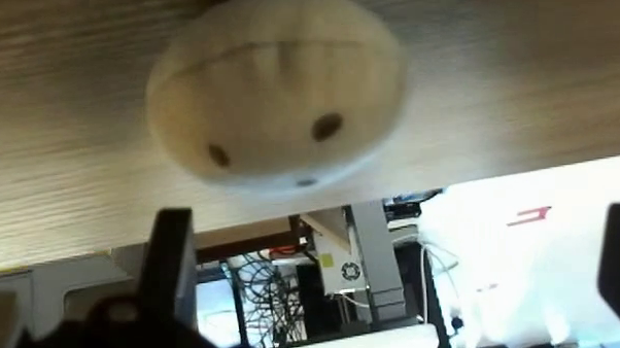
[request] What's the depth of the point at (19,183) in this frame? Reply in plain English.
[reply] Looks like 19.7cm.
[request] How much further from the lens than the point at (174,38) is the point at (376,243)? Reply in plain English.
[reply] 102.5cm farther.
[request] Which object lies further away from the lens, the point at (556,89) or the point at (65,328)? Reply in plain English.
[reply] The point at (556,89), I'd say.
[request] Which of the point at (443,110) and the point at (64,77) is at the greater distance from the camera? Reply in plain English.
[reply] The point at (443,110), I'd say.
